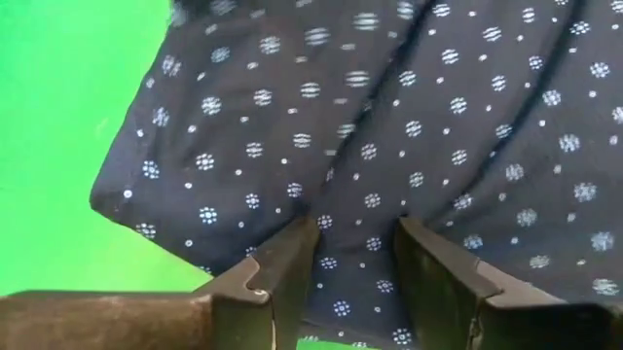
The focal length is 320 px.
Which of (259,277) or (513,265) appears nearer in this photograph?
(259,277)

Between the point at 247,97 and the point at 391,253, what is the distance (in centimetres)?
7.3

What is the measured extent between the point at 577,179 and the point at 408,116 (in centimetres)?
6.6

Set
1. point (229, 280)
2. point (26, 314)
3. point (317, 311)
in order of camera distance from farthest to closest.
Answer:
1. point (317, 311)
2. point (229, 280)
3. point (26, 314)

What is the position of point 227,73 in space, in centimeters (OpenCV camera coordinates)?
(-3.0, -3.5, 10.6)

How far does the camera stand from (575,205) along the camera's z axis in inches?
4.47

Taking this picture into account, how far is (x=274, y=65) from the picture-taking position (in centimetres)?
10.9

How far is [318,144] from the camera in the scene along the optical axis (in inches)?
4.28

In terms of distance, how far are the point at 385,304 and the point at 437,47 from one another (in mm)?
93

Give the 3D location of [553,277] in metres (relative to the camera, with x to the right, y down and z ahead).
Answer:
(0.085, 0.035, 0.111)

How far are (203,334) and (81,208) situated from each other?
9.5 centimetres

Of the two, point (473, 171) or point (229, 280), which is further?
point (473, 171)

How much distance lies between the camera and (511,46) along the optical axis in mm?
117

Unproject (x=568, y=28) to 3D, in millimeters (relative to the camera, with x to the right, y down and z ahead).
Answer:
(97, -57, 119)

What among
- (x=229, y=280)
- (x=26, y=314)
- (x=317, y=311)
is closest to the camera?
(x=26, y=314)

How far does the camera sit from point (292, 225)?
0.097 meters

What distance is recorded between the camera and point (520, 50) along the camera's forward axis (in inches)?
4.62

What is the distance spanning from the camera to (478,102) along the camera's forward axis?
0.114 metres

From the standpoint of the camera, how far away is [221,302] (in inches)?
1.48

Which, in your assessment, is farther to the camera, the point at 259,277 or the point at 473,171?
the point at 473,171

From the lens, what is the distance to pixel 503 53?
0.382 ft

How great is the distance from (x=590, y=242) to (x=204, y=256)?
13.7 centimetres

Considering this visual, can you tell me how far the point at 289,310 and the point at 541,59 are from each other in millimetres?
128
